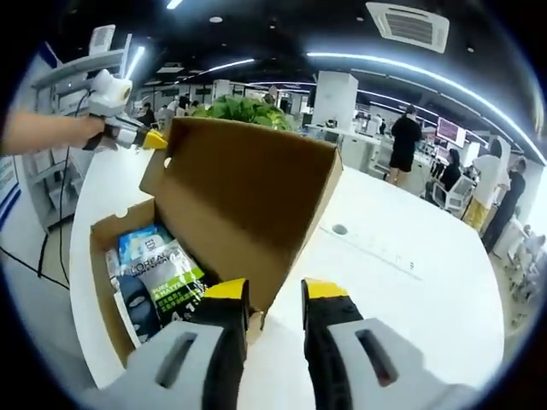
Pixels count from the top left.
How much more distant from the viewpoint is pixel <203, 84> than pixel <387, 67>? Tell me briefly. From the camera, pixel <203, 84> is more distant than pixel <387, 67> by 248.6 cm.
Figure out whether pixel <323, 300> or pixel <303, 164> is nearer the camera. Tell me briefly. Between pixel <303, 164> and pixel <323, 300>, the one more in the foreground is pixel <323, 300>.
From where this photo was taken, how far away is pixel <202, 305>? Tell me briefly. Relative to the camera, pixel <202, 305> sits at a depth of 7.6 cm.
